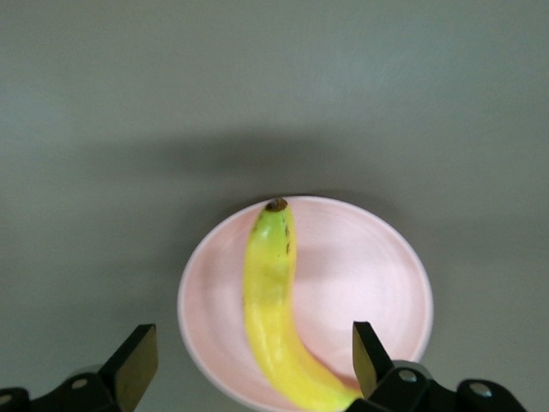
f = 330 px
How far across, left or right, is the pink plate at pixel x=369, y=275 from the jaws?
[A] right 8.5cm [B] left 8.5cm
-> A
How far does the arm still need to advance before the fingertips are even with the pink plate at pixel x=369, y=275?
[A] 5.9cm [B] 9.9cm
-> B
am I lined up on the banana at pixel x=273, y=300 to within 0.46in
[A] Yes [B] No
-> B
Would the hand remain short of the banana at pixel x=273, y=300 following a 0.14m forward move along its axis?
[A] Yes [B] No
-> B
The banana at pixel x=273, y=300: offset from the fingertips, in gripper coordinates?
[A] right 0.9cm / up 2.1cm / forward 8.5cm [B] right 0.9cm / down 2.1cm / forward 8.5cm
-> B
